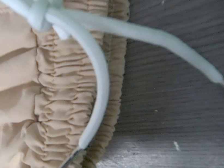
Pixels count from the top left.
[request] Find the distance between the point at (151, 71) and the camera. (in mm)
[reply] 119 mm
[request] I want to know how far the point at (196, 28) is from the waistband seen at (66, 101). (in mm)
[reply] 77 mm
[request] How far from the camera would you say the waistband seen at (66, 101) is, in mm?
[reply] 100 mm
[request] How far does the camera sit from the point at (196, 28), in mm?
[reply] 112 mm
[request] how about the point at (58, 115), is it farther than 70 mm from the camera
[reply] yes
